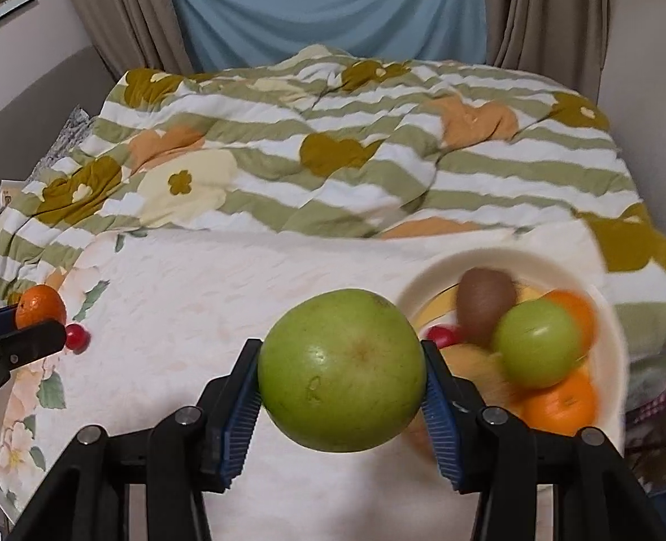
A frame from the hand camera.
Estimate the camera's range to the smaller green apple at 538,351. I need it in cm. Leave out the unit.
17.0
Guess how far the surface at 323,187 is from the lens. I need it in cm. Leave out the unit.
61.9
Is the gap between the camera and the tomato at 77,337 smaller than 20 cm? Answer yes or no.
no
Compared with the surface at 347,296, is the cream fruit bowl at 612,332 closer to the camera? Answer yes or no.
no
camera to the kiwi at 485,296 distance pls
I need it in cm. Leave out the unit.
23.5
